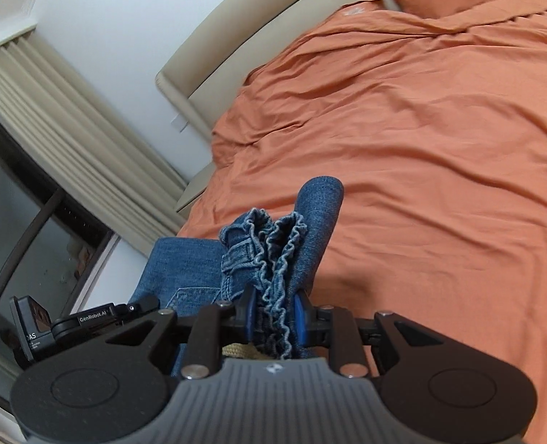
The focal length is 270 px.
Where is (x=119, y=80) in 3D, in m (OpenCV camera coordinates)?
(-1.001, -0.926, 1.375)

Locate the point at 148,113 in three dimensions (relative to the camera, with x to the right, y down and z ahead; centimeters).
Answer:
(-81.7, -71.5, 154.0)

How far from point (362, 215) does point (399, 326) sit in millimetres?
317

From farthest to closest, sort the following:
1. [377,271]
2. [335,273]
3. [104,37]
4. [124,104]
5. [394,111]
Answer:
[124,104] → [104,37] → [394,111] → [335,273] → [377,271]

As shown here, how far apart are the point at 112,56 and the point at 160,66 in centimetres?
38.9

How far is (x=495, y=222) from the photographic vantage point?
218 millimetres

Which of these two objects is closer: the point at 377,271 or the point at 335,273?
the point at 377,271

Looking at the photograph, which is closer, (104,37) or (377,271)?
(377,271)

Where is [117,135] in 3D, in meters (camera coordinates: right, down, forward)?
(-1.026, -0.575, 1.497)

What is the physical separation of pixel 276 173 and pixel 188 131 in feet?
3.88

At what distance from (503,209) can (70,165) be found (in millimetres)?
1677

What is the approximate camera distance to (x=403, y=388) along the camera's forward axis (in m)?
0.05

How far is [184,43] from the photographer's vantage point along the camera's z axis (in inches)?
43.49

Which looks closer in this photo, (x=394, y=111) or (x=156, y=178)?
(x=394, y=111)

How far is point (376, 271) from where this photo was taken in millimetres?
306

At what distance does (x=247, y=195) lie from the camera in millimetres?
693

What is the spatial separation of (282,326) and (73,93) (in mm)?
1985

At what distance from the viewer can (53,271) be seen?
337.1 centimetres

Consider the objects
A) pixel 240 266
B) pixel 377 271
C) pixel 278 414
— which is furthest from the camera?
pixel 377 271

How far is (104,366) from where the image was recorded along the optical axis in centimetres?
5.0

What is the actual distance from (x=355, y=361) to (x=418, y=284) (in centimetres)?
23.9

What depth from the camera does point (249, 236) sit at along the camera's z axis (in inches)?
5.88

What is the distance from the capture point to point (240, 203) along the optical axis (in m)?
0.66
